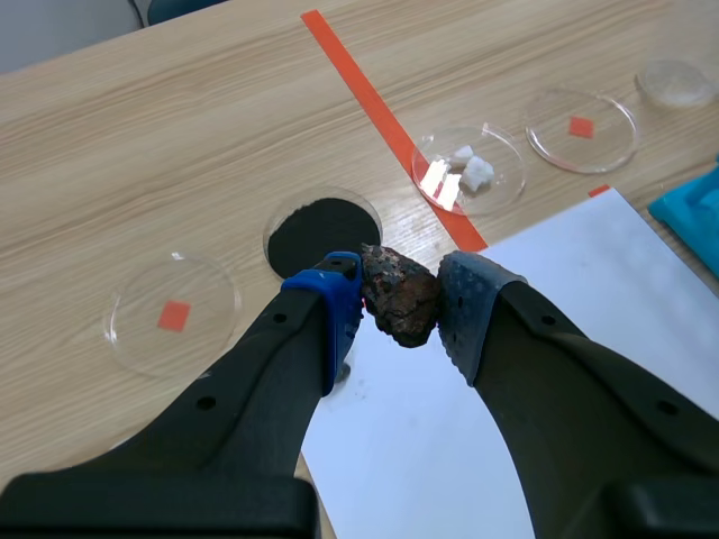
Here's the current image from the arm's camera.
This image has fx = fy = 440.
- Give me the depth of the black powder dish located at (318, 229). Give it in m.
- About 0.339 m.
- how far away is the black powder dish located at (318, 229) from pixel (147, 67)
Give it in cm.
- About 26.8 cm.
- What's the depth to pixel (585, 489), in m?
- About 0.080 m.
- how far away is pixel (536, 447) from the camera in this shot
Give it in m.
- About 0.097 m.
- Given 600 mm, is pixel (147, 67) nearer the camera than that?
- Yes.
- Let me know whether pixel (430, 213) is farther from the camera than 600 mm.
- No.
